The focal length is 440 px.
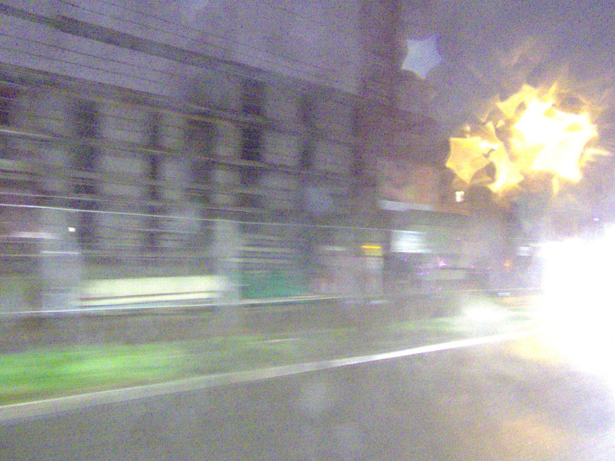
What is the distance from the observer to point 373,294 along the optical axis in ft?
39.8

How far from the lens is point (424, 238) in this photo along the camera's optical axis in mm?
16831

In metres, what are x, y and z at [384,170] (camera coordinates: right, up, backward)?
(3.01, 2.29, -17.86)

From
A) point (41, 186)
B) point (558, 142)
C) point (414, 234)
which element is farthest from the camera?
point (558, 142)

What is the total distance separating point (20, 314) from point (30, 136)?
1172cm

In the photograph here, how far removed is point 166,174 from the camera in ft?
60.0

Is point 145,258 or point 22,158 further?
point 145,258

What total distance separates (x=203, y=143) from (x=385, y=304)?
14310 millimetres

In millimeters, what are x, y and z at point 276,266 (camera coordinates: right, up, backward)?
(-1233, -1349, -17249)

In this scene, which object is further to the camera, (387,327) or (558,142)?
(558,142)

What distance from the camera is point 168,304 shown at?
380 inches

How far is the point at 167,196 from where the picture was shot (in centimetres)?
1723

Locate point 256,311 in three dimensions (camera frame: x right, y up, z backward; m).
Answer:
(-1.09, -1.67, -9.25)

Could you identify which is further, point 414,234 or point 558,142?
point 558,142

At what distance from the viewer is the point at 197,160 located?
22544 millimetres

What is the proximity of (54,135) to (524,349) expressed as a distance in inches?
636

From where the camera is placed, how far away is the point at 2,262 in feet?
53.9

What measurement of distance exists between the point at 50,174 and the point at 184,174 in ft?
17.5

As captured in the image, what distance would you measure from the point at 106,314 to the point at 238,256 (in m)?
8.41

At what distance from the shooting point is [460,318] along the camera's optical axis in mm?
9550

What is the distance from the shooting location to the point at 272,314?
9.09 metres

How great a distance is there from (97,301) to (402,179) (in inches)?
517

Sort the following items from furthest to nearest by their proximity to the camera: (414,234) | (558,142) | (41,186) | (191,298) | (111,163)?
(558,142) > (111,163) > (41,186) > (414,234) > (191,298)
